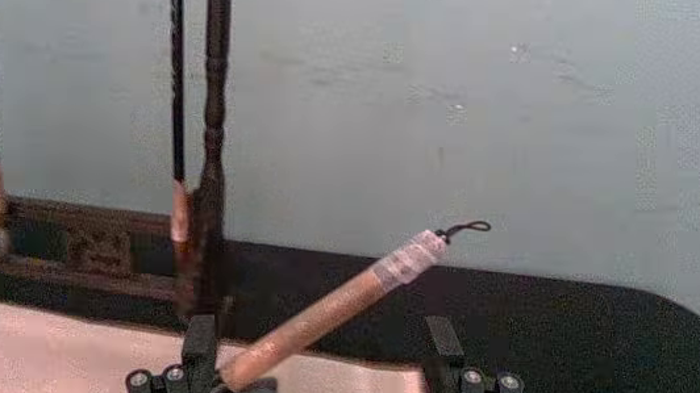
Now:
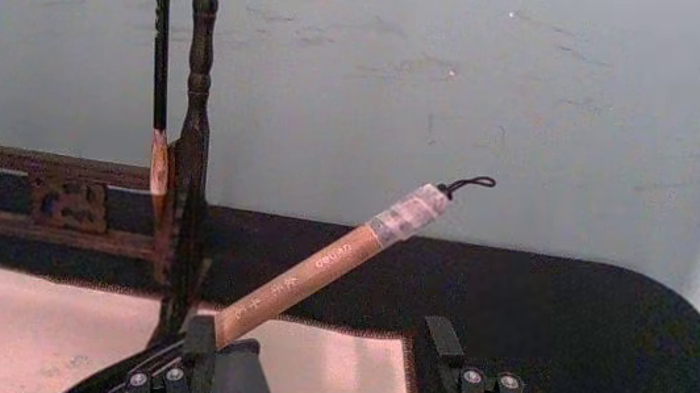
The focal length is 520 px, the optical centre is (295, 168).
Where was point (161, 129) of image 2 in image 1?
[180, 179]
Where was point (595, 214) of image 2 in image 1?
[610, 238]
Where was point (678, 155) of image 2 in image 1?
[690, 177]
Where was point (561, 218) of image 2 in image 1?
[576, 243]
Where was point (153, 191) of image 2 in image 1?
[174, 237]
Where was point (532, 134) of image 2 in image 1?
[541, 162]
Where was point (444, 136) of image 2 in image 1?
[454, 166]
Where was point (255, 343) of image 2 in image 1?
[273, 381]
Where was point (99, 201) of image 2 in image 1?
[125, 247]
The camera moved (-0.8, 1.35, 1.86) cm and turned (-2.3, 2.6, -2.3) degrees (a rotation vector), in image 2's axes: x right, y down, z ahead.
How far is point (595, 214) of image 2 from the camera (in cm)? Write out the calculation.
Match in image 1: (610, 238)
Lens distortion: small
With the camera's turn undone = (610, 238) rotated by (2.3, -2.6, 2.3) degrees = (575, 227)
Shift in x = 575 − 595 = -20 px
Pixels from centre = 575 − 295 = 280 px
Depth = (focal length × move right − pixels from centre × move ahead) / shift = (520 × (-0.8) − 280 × 1.86) / (-20) = (-416 − 520.8) / (-20) = -936.8 / (-20) = 46.8 cm
